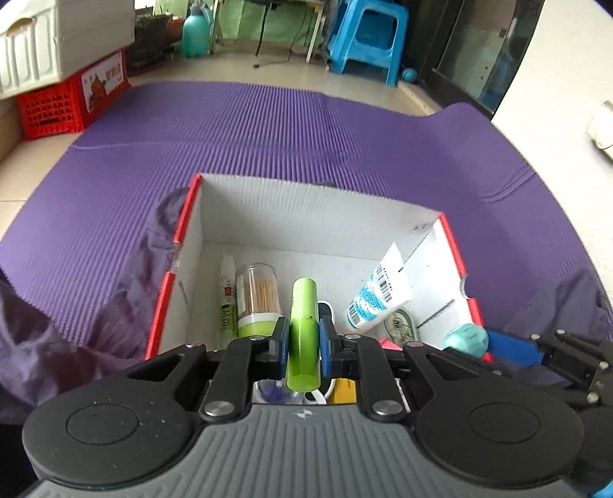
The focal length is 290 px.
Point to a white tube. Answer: x=376, y=294
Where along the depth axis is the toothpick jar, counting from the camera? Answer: 11.0 inches
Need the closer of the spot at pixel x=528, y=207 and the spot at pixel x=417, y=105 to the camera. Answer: The spot at pixel x=528, y=207
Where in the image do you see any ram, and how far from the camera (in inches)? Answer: Not found
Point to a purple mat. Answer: x=307, y=134
